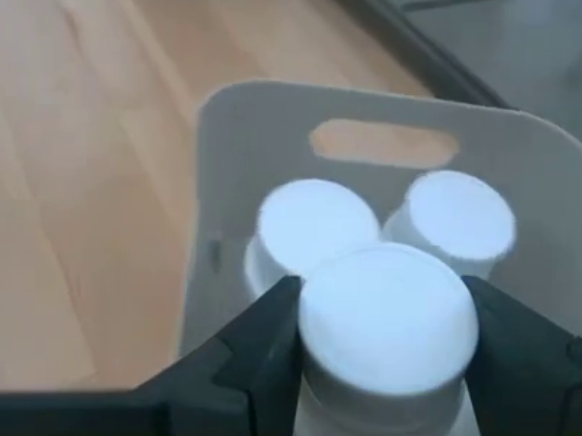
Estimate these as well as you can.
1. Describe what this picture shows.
A dark gripper holds a white round-topped container over a grey plastic bin with more white round-topped containers, on a light wooden surface.
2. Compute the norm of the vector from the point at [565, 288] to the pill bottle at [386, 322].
Roughly 10.7 centimeters.
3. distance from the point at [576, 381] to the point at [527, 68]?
That's roughly 247.3 centimeters.
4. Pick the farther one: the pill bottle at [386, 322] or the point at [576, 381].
the pill bottle at [386, 322]
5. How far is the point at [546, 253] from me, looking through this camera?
17.1 centimeters from the camera.
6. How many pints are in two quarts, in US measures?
Four pints.
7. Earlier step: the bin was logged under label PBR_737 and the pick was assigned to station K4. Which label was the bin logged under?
The bin was logged under label PBR_737.
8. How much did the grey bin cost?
Can't tell from the photo.
